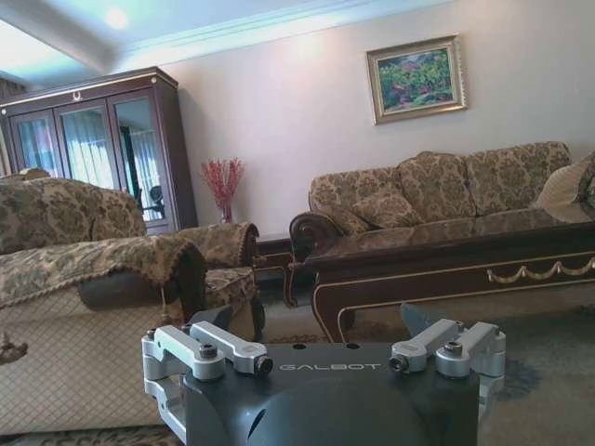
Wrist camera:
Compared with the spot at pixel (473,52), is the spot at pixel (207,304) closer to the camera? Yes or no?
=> Yes
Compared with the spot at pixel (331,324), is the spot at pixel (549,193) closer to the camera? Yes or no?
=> No
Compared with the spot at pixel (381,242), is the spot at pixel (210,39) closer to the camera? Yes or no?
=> No
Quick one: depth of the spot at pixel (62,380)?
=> 1.23 metres
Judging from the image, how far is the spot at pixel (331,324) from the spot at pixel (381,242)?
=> 0.40 metres
